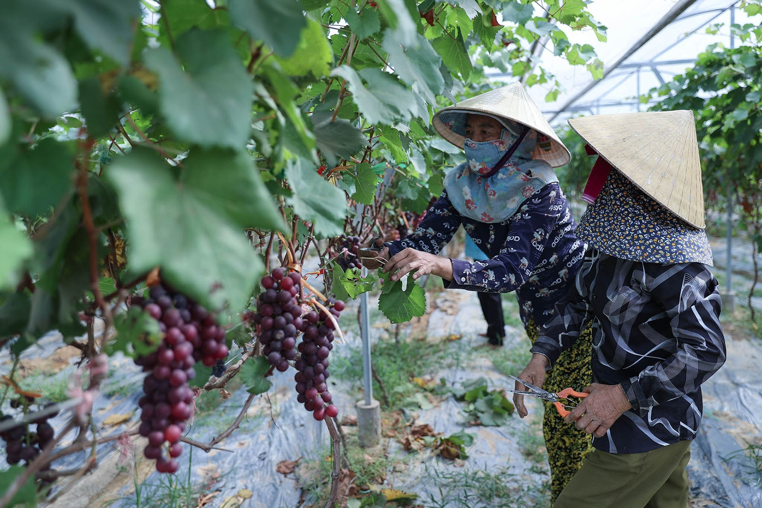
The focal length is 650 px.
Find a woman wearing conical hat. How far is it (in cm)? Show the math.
Position in the image: (505, 232)
Endpoints: (472, 98), (563, 485)
Size in the image = sqrt((563 - 472)^2 + (485 - 98)^2) = 398 px
Physical size ≈ 112.7 cm
Distance = focal length * physical size / size in the image = 650 * 112.7 / 398 = 184.1 cm
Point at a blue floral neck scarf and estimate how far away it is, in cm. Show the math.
Position in the image: (501, 183)
Endpoints: (450, 200), (543, 160)
Size in the image = sqrt((543 - 450)^2 + (200 - 160)^2) = 101 px
Physical size ≈ 28.7 cm
Distance = focal length * physical size / size in the image = 650 * 28.7 / 101 = 184.7 cm
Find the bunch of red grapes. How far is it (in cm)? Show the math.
Position in the image: (174, 369)
Endpoints: (158, 471), (184, 296)
Size in the image = sqrt((184 - 158)^2 + (471 - 296)^2) = 177 px
Physical size ≈ 24.1 cm
Distance = focal length * physical size / size in the image = 650 * 24.1 / 177 = 88.5 cm
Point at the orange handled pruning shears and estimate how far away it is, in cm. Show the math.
Position in the image: (550, 395)
Endpoints: (509, 390), (584, 397)
Size in the image = sqrt((584 - 509)^2 + (397 - 390)^2) = 75 px
Physical size ≈ 18.1 cm
Distance = focal length * physical size / size in the image = 650 * 18.1 / 75 = 156.9 cm
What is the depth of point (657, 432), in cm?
150.9
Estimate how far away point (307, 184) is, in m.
0.97
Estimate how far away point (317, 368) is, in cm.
115.1
